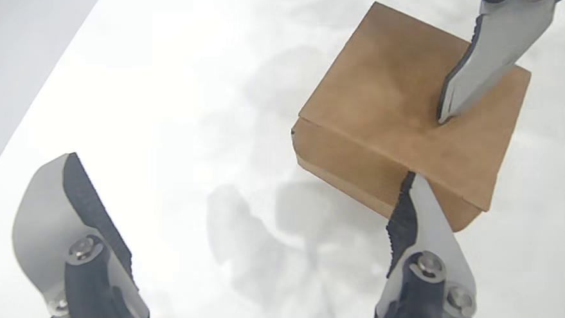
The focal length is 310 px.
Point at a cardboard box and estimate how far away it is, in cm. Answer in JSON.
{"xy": [368, 126], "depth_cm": 12.6}
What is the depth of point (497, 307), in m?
0.195
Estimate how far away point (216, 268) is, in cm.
22.8
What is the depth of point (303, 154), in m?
0.147
